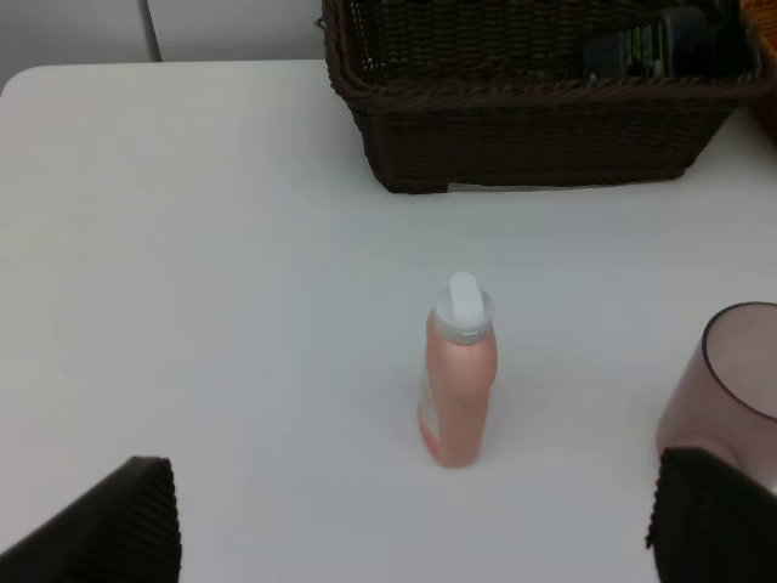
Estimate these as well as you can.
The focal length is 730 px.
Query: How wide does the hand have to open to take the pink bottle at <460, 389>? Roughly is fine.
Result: about 4 cm
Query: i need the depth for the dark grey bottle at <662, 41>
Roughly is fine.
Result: about 49 cm
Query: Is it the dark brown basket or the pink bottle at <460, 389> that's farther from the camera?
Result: the dark brown basket
